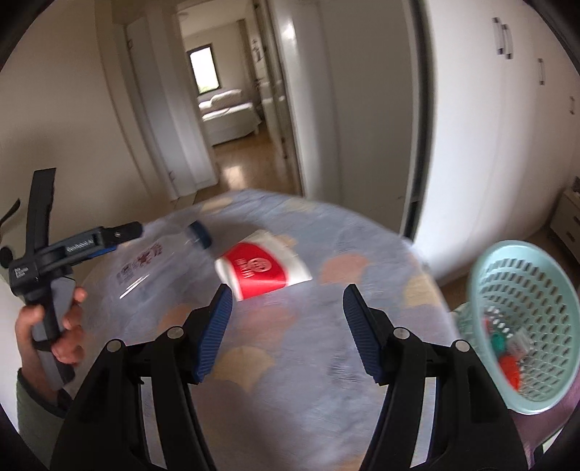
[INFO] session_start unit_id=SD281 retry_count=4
Which of the spot at [235, 134] and the point at [159, 253] is at the front, depth-wise?
Answer: The point at [159, 253]
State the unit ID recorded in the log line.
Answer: The unit ID is SD281.
What's the camera depth reading for the open doorway at [232, 108] (centimeters)? Roughly is fine.
Answer: 333 cm
Tell me the distance from the viewpoint to the spot at [405, 257]. Use centimeters. Roughly is fine.
Answer: 23 cm
What is the distance between the camera and the spot at [174, 98] (centimeters)? Roughly is fine.
Answer: 158 cm
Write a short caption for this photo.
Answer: Gripper over a table with a red and white item
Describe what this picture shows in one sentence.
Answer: Black gripper jaws point toward a grey, spotted tabletop with a folded red and white item on it, while a hand holds a black device at the left and a pale green basket sits at the right.
